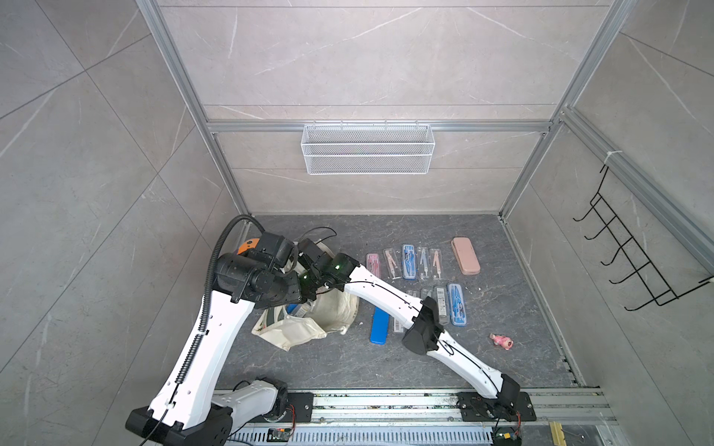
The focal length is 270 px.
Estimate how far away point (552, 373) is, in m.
0.816
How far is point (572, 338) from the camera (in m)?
0.893
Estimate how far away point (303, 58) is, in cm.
78.5
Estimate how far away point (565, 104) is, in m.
0.871
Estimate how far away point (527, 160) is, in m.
1.060
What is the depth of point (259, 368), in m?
0.821
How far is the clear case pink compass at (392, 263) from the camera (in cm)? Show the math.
Edge pixels: (387, 248), (398, 278)
Real size ≈ 13.0 cm
Apparent size = √((398 - 387)² + (278 - 248)²) = 32 px
Distance from the camera = focal length · real size / apparent size = 270 · 13.0 / 32 = 109.7 cm
